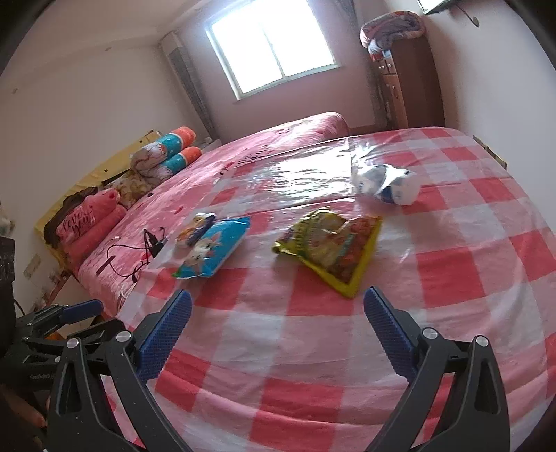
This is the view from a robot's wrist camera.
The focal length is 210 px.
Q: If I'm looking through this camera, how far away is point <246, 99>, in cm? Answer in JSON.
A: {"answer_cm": 244.2}
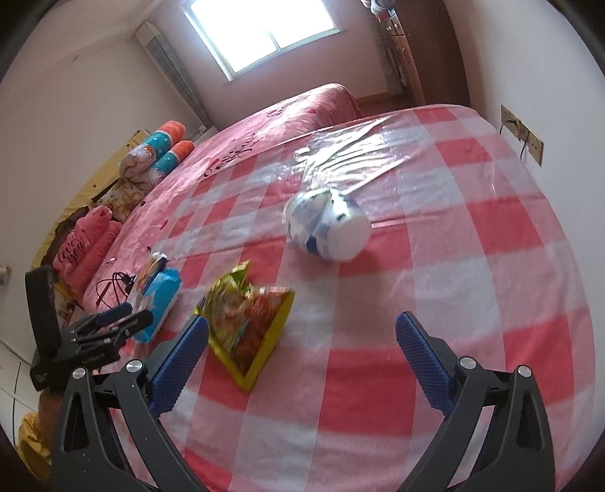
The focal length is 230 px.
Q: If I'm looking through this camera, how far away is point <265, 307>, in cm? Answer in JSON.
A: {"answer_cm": 16.2}
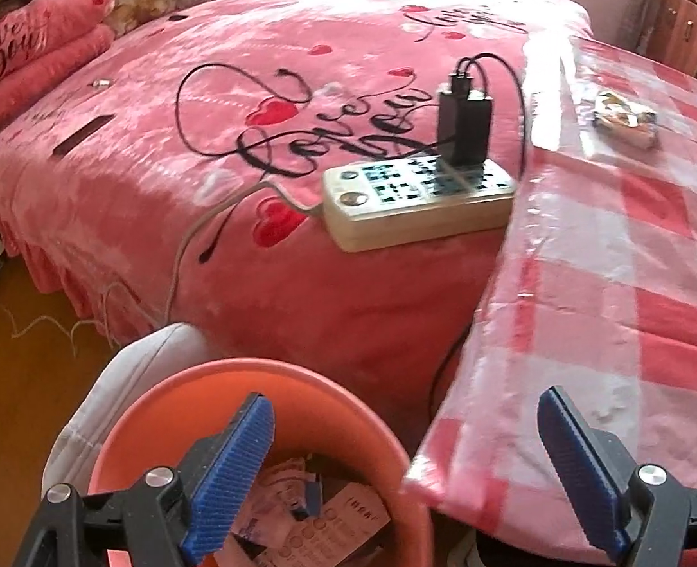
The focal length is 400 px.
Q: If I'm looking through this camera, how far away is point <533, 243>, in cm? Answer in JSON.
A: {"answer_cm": 18.9}
